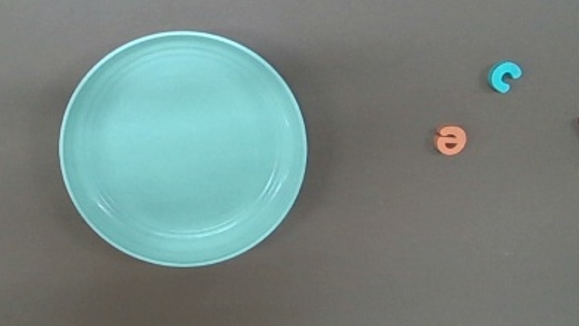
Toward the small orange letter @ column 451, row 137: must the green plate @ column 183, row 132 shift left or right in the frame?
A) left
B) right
B

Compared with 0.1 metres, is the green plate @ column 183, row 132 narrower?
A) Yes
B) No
B

